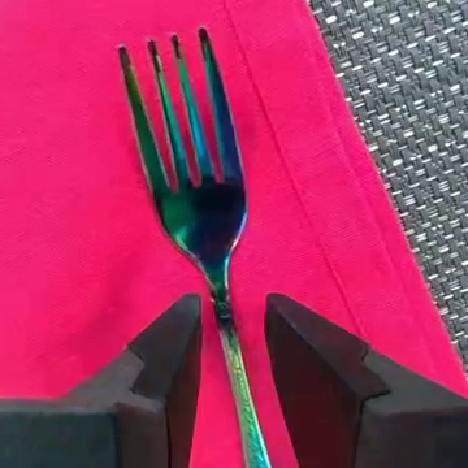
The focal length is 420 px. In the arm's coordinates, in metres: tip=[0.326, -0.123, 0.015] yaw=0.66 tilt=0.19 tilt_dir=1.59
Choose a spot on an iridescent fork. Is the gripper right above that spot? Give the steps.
Iridescent fork: at (208, 219)
Spot straight below the gripper: (234, 310)
Gap right in the image ≈ -0.007 m
Gap up in the image ≈ 0.024 m
Image right, in the arm's axes = (cos(yaw), sin(yaw)) = (cos(0.66), sin(0.66)) = (0.790, 0.613)
Image up, in the arm's axes = (-sin(yaw), cos(yaw)) = (-0.613, 0.790)
Move = gap right × image right + gap up × image up = -0.007 × (0.790, 0.613) + 0.024 × (-0.613, 0.790) = (-0.020, 0.015) m
Target = tip + move = (0.326, -0.123) + (-0.020, 0.015) = (0.306, -0.108) m
Length of the move = √((-0.020)² + 0.015²) = 0.025 m
Lined up (within 0.02 m)? 0.025 ≥ 0.02, so no
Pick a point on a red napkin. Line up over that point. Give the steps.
Red napkin: at (38, 195)
Spot straight below the gripper: (234, 310)
Gap right in the image ≈ -0.050 m
Gap up in the image ≈ 0.030 m
Image right, in the arm's axes = (cos(yaw), sin(yaw)) = (cos(0.66), sin(0.66)) = (0.790, 0.613)
Image up, in the arm's axes = (-sin(yaw), cos(yaw)) = (-0.613, 0.790)
Move = gap right × image right + gap up × image up = -0.050 × (0.790, 0.613) + 0.030 × (-0.613, 0.790) = (-0.058, -0.007) m
Target = tip + move = (0.326, -0.123) + (-0.058, -0.007) = (0.268, -0.130) m
Length of the move = √((-0.058)² + (-0.007)²) = 0.058 m
Lined up before moving (within 0.02 m)? 0.058 ≥ 0.02, so no
